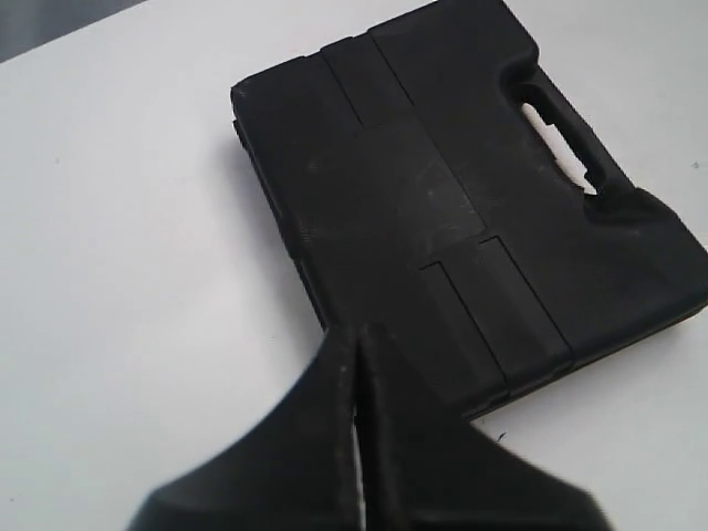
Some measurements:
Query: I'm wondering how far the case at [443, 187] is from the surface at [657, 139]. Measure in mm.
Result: 178 millimetres
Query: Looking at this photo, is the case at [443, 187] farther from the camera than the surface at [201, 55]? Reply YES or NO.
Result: NO
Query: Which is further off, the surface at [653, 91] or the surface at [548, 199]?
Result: the surface at [653, 91]
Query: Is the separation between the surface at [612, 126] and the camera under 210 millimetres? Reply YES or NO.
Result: NO
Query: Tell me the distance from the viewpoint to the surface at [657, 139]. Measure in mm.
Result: 391 millimetres
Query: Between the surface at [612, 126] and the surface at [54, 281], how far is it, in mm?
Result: 417 millimetres
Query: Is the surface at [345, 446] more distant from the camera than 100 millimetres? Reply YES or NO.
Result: NO
